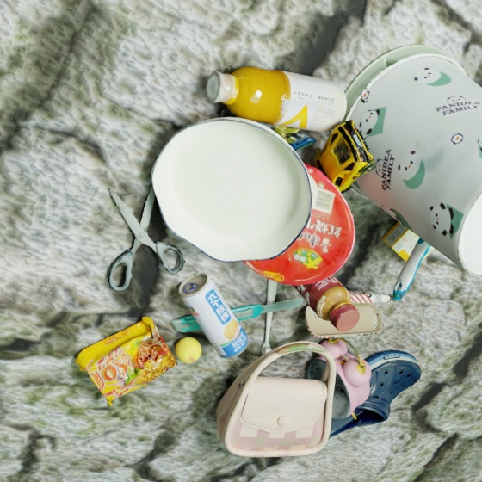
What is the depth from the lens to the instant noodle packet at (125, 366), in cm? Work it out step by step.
Edge pixels: (91, 380), (164, 339)
True size across the line of sight ≈ 12.4 cm
Apparent size = √((164 - 91)² + (380 - 339)²) = 84 px
Focal length ≈ 790 px
Depth = focal length · true size / apparent size = 790 · 12.4 / 84 = 116.6 cm
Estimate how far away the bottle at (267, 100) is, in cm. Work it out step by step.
Edge pixels: (206, 84), (346, 110)
True size across the line of sight ≈ 18.1 cm
Apparent size = √((346 - 206)² + (110 - 84)²) = 142 px
Depth = focal length · true size / apparent size = 790 · 18.1 / 142 = 100.7 cm
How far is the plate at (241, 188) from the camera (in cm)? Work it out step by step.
Edge pixels: (152, 188), (311, 189)
True size across the line of sight ≈ 20.4 cm
Apparent size = √((311 - 152)² + (189 - 188)²) = 159 px
Depth = focal length · true size / apparent size = 790 · 20.4 / 159 = 101.4 cm
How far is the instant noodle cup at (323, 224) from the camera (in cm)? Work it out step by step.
Edge pixels: (326, 177), (265, 277)
True size across the line of sight ≈ 16.3 cm
Apparent size = √((326 - 265)² + (277 - 177)²) = 117 px
Depth = focal length · true size / apparent size = 790 · 16.3 / 117 = 110.1 cm
